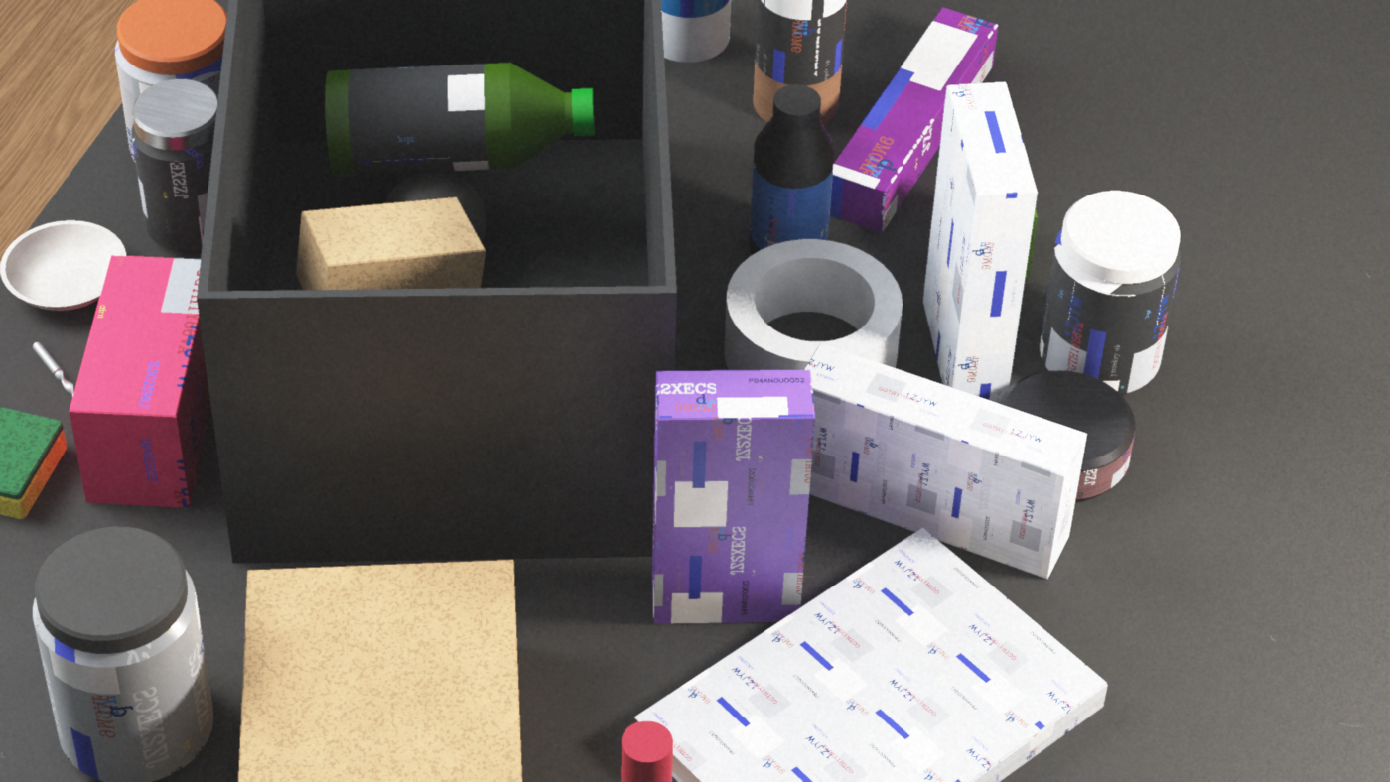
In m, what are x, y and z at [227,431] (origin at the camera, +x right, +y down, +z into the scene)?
(-0.265, 0.023, 1.670)

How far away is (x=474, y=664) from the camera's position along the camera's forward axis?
1.606 meters

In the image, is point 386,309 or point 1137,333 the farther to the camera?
point 1137,333

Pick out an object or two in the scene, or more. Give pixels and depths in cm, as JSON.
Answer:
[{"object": "box", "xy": [908, 120], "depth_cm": 198.8}]

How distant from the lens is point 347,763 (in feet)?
5.109

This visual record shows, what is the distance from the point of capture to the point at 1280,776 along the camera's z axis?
1.662m

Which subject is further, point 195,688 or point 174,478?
point 174,478

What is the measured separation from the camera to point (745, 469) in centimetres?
163.4

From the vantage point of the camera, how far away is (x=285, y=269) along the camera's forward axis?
6.312 ft

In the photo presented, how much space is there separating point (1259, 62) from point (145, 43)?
781 millimetres

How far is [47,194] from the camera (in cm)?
326.6

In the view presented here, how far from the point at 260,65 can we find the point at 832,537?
48.6 cm

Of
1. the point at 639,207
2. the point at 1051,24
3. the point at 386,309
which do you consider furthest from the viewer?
the point at 1051,24

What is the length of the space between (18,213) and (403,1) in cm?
142.9

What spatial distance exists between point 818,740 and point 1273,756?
0.260 m

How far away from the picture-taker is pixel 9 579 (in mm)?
1740

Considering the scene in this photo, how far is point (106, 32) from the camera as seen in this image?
346.3 centimetres

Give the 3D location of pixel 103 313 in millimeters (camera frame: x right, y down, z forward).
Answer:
(-357, -47, 1781)
